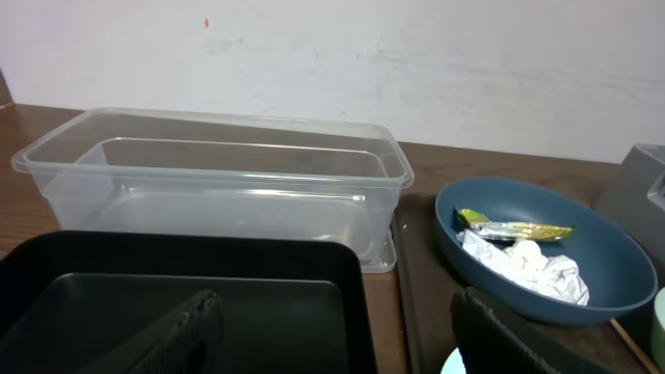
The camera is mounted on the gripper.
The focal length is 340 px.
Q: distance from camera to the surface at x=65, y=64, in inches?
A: 21.7 in
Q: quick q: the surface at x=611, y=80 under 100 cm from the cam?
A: Yep
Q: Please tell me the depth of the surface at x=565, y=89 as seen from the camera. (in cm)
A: 56.2 cm
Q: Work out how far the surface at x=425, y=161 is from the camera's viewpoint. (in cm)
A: 55.6 cm
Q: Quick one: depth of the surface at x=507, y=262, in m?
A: 0.322 m
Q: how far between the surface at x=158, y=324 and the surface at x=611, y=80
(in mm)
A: 722 mm
